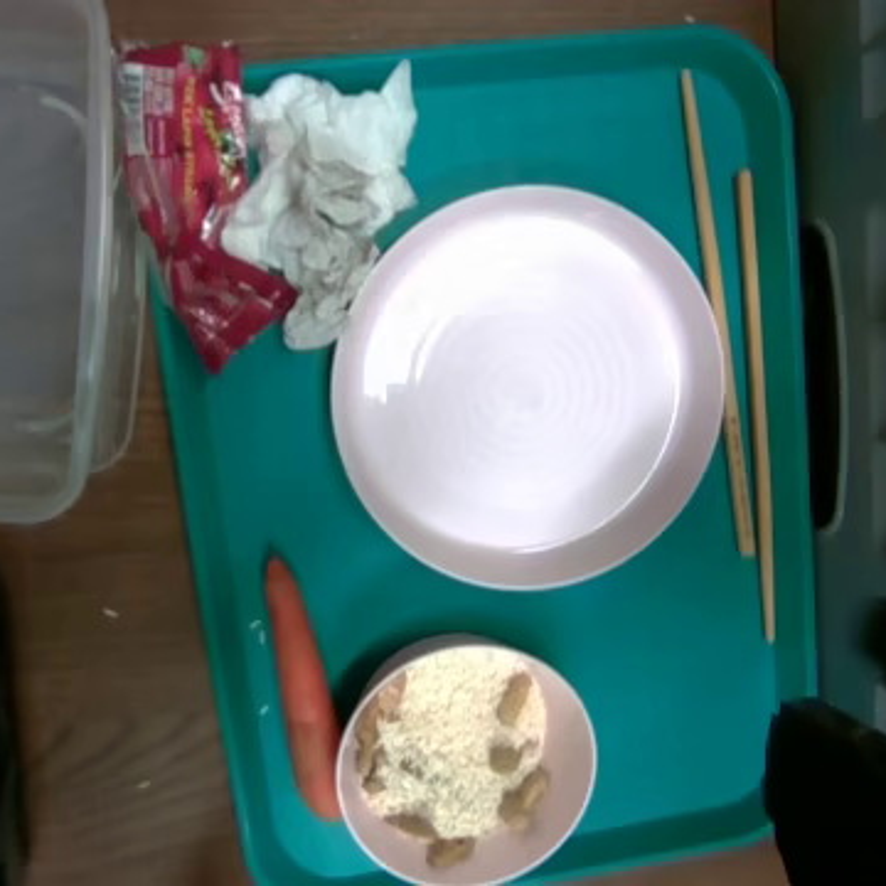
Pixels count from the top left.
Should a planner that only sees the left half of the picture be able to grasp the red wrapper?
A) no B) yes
B)
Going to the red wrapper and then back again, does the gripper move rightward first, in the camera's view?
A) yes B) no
B)
